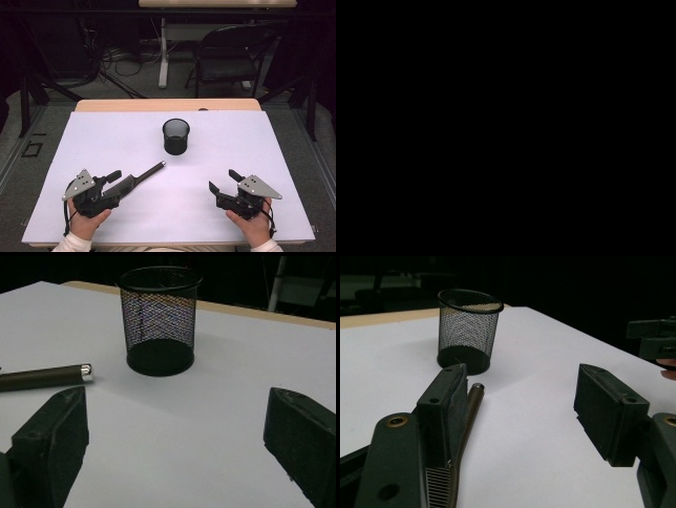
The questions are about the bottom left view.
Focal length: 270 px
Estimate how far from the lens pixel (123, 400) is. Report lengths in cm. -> 27
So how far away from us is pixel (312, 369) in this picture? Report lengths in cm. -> 32
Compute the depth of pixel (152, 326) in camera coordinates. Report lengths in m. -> 0.27
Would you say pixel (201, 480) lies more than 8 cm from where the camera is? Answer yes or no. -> yes
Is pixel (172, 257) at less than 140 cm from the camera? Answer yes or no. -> no
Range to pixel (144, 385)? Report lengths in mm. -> 293
